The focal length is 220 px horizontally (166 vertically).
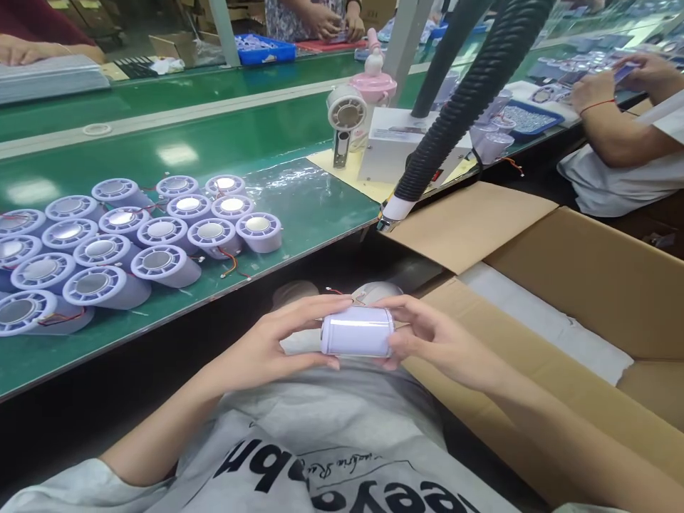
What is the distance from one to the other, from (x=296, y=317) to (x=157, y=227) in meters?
0.241

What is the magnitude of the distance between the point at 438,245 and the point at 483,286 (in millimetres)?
409

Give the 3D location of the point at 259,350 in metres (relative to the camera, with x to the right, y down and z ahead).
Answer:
(-0.068, 0.103, 0.177)

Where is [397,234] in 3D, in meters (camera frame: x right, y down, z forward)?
(0.099, -0.054, 0.426)

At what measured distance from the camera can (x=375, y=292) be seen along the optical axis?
1.769 feet

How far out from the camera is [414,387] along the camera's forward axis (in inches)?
15.40

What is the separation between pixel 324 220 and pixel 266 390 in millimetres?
363

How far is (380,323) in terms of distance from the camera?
0.620 ft

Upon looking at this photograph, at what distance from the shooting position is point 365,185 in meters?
0.434

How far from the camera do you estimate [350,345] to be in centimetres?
18.3

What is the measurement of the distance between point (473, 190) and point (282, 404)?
643 mm

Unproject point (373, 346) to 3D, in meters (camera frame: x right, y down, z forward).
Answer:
(0.025, 0.096, 0.184)

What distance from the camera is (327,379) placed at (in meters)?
0.379

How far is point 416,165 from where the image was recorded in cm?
21.3

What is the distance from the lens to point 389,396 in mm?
378

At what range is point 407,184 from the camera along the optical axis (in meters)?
0.229
